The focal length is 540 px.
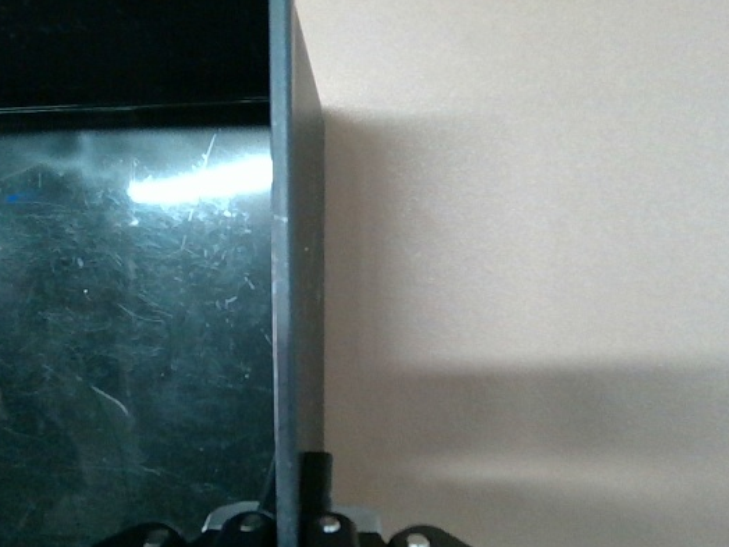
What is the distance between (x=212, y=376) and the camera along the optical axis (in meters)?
0.205

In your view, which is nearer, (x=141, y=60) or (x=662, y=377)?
(x=141, y=60)

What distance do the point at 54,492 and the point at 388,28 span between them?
226 millimetres

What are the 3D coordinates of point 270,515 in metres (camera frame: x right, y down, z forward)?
(-0.021, 0.054, 0.117)

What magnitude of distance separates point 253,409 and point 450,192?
0.112 metres

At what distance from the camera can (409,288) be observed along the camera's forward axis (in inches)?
8.11

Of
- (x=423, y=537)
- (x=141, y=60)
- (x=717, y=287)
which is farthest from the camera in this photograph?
(x=717, y=287)

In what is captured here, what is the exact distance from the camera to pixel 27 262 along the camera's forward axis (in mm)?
209

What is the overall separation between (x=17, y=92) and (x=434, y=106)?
157 millimetres

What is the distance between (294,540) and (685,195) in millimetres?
175

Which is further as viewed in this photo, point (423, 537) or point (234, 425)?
point (234, 425)

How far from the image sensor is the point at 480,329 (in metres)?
0.202

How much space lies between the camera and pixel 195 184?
0.207 meters

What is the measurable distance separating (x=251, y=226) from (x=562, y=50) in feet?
0.436

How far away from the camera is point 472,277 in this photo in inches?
7.99

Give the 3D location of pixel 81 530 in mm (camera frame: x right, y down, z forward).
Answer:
(-113, 103, 205)

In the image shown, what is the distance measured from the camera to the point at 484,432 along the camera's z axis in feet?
0.654

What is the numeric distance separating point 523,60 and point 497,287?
0.085 m

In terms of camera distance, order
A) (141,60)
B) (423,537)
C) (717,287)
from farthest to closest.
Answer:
(717,287) > (141,60) > (423,537)

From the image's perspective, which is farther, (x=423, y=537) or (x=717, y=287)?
(x=717, y=287)

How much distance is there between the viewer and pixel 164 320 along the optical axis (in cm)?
20.6

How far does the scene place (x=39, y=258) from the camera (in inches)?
8.24

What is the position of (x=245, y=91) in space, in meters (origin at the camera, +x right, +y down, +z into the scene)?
(-0.044, -0.067, 0.198)
